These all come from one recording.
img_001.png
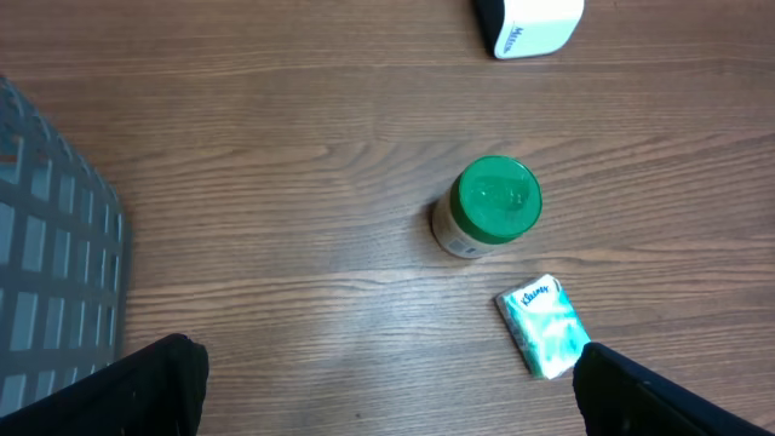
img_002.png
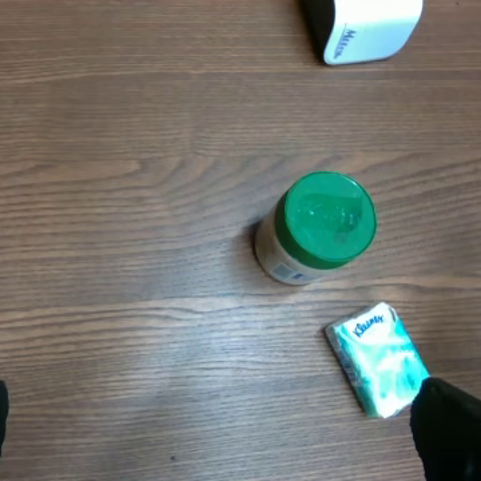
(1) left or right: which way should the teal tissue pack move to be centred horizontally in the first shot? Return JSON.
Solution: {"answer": "left"}
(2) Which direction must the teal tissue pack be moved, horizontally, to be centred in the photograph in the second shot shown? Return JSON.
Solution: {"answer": "left"}
